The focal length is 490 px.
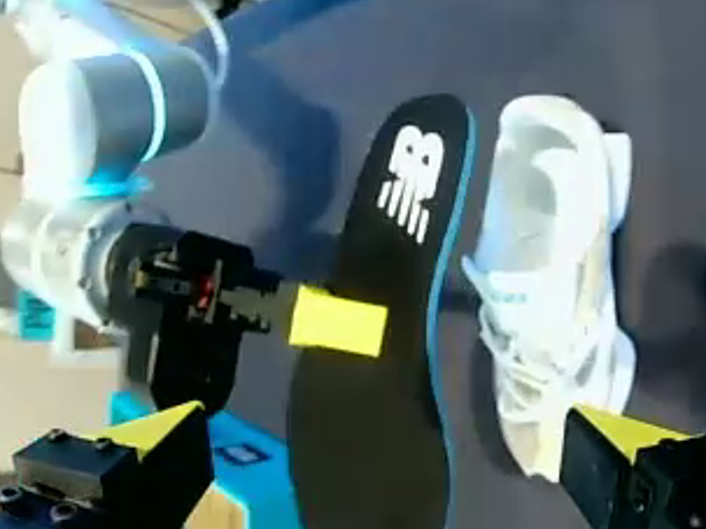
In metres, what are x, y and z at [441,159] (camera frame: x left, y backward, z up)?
(-0.041, -0.222, 0.048)

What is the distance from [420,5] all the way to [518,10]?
127 millimetres

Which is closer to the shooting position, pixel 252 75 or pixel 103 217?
pixel 103 217

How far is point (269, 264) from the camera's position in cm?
63.3

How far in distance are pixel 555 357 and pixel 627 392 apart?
0.100 meters

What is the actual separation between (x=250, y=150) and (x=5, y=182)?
163.9cm

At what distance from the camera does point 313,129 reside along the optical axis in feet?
1.963

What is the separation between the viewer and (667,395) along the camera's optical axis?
31.5 centimetres

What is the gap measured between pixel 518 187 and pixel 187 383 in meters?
0.269

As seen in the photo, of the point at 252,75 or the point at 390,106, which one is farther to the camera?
the point at 252,75

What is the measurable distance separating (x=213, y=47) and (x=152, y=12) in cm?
151.9

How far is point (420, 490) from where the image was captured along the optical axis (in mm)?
195

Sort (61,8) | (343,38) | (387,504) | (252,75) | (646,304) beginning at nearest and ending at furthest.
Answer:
1. (387,504)
2. (646,304)
3. (61,8)
4. (343,38)
5. (252,75)

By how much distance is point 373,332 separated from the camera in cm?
21.6

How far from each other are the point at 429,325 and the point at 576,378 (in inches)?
5.93

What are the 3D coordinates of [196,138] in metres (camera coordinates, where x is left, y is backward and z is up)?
(0.142, -0.418, 0.111)

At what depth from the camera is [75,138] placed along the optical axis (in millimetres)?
312

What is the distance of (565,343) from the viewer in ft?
0.921

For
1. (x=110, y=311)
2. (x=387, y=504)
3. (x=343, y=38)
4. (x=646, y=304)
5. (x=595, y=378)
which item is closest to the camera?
(x=387, y=504)

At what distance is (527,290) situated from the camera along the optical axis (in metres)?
0.246

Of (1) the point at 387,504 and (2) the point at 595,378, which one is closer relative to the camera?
(1) the point at 387,504

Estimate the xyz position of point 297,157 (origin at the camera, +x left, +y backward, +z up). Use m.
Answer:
(0.072, -0.615, 0.135)

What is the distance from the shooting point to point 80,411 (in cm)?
227.8
